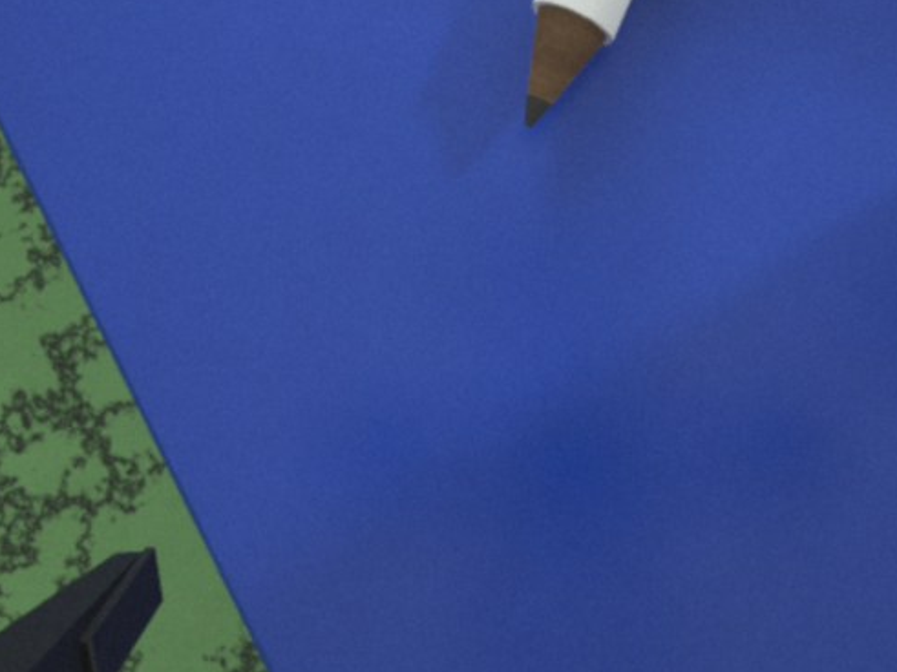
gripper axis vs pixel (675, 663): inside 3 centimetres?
No

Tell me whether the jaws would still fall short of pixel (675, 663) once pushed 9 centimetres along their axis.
No

